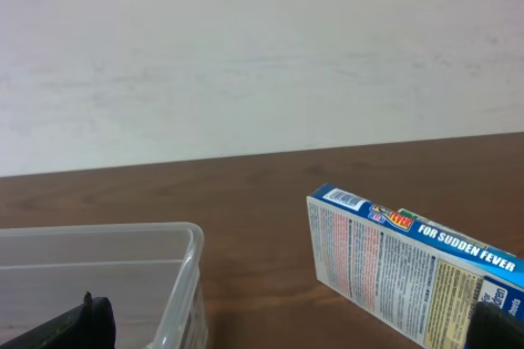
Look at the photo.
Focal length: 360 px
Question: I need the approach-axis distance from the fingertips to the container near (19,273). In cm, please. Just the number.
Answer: 15.6

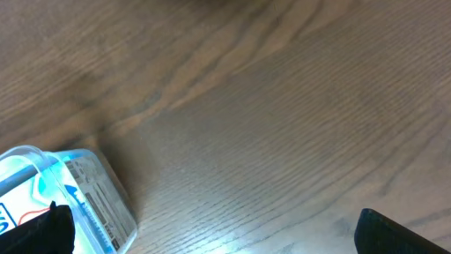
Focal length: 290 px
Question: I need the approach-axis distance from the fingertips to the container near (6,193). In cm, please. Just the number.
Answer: 15.4

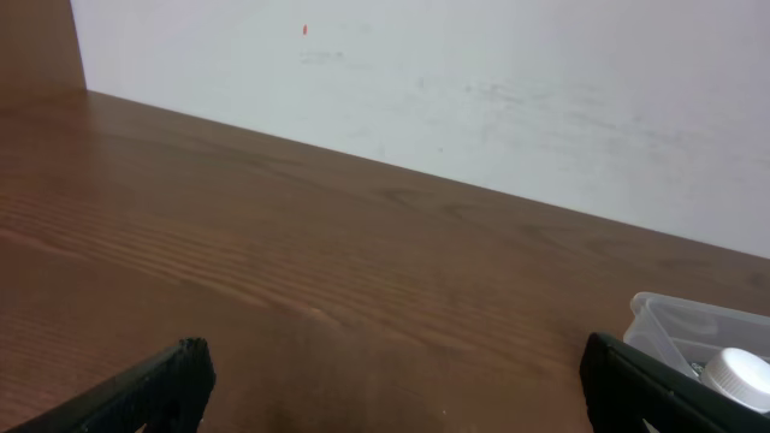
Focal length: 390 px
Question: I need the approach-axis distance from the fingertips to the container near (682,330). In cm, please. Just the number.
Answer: 14.8

